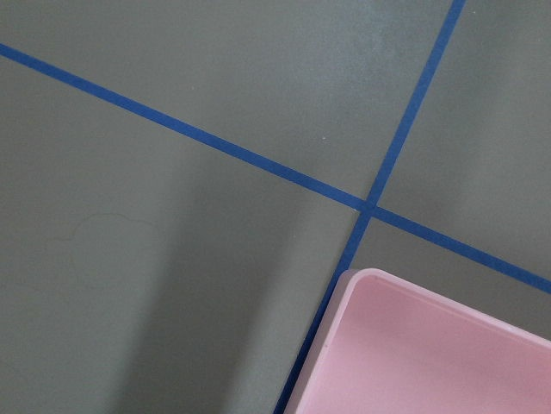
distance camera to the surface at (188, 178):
35 cm
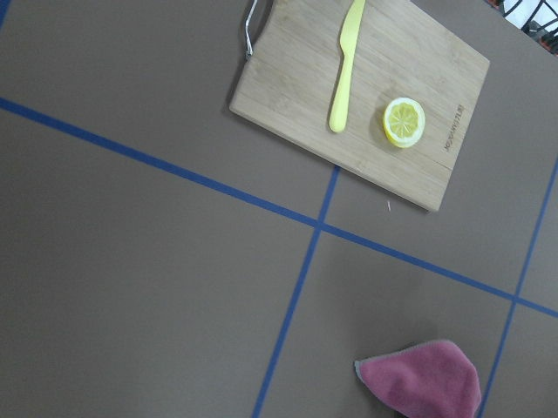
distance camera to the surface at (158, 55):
45 cm
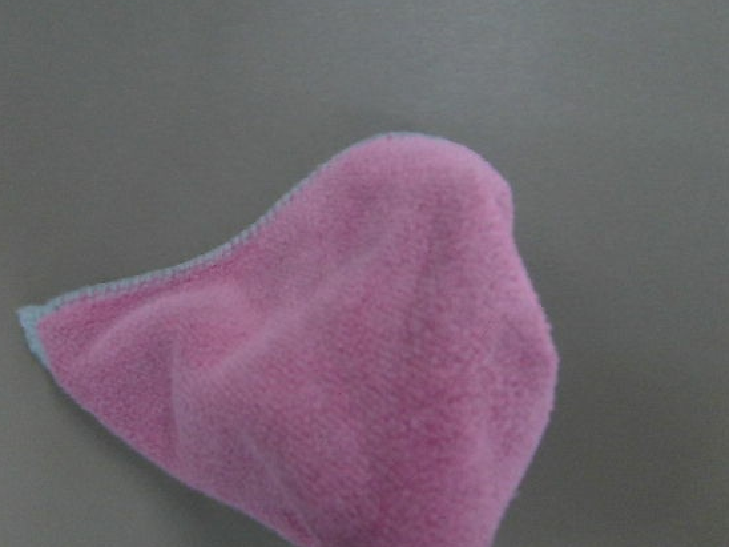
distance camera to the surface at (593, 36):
22 cm
